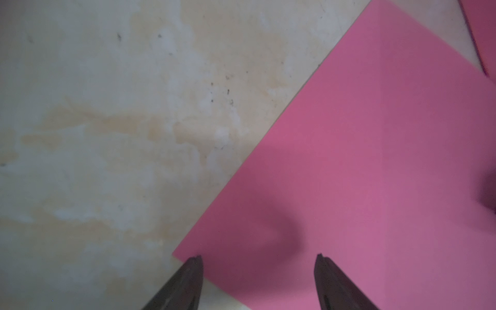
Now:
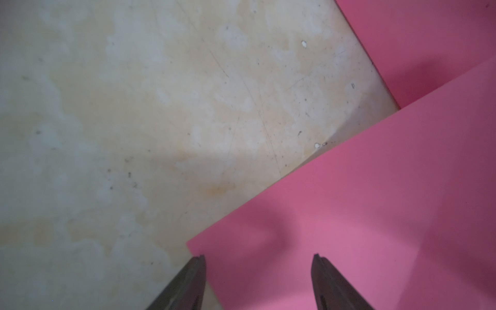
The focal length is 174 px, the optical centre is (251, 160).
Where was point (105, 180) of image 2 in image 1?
[209, 92]
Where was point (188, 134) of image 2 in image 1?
[282, 64]
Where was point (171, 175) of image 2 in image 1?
[263, 100]
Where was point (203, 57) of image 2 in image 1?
out of view
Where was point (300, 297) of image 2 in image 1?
[360, 241]
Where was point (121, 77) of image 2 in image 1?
out of view
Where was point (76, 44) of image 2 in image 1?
out of view
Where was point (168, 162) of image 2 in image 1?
[262, 87]
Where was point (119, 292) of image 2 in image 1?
[210, 195]
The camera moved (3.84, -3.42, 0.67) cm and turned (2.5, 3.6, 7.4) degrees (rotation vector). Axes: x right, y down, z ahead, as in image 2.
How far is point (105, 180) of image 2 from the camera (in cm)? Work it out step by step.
Same point in image 1: (209, 92)
Lens distortion: small
Corrected for the turn = (209, 92) rotated by (-2.5, -3.6, -7.4) degrees = (190, 106)
Disparity in x = 190 - 105 = 85 px
Pixels from centre = 190 - 251 = -61 px
Depth = (focal length · move right - pixels from centre · move ahead) / disparity = (174 · 3.84 - (-61) · 0.67) / 85 = (668.16 - (-40.87)) / 85 = 709.03 / 85 = 8.3 cm
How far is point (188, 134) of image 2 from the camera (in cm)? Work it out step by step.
Same point in image 1: (282, 64)
Lens distortion: small, but non-square pixels can throw off triangulation
Depth by eye ≈ 9.3 cm
